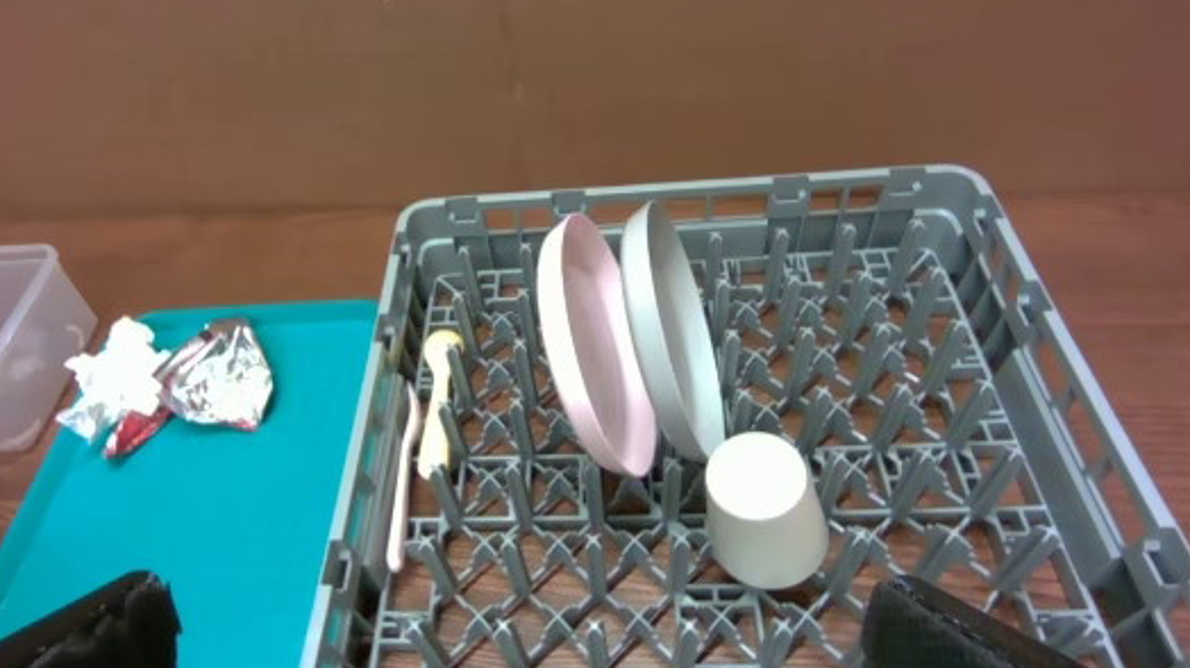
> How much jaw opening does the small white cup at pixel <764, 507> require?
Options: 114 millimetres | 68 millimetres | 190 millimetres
68 millimetres
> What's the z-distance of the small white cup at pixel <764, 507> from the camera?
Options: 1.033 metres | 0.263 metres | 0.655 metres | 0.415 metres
0.415 metres
